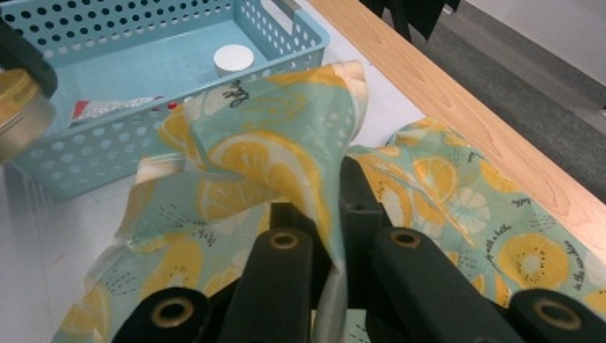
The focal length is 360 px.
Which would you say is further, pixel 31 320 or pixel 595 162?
pixel 595 162

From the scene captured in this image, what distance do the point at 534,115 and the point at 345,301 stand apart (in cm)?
155.3

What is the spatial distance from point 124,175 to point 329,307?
30.7 cm

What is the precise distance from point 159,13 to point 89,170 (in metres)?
0.235

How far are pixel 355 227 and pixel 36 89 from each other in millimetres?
179

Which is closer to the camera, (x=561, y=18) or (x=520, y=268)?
(x=520, y=268)

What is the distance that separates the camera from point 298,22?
36.2cm

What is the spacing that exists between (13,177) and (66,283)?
0.129 meters

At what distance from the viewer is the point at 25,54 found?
17.8 centimetres

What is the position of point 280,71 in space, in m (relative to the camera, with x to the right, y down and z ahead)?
(-0.022, -0.094, 0.328)

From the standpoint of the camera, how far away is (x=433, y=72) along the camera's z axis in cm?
47.8

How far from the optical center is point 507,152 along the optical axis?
40.5 centimetres

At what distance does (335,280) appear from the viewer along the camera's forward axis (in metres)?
0.075

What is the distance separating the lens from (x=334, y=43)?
1.553 ft

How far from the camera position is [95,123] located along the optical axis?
0.261 metres

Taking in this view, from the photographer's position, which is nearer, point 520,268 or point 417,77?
point 520,268

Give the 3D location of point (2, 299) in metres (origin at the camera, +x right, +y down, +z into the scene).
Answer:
(-0.228, 0.097, 0.261)

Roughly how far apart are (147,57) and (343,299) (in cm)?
43.7

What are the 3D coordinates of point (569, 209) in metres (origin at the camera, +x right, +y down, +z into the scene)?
(0.268, 0.039, 0.366)

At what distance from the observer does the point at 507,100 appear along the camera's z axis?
1386 millimetres

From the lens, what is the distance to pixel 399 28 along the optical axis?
1402mm

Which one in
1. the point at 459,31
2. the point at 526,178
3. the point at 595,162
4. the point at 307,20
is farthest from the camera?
the point at 459,31

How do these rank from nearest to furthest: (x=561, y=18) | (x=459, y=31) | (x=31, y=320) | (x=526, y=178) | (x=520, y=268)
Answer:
(x=31, y=320), (x=520, y=268), (x=526, y=178), (x=561, y=18), (x=459, y=31)
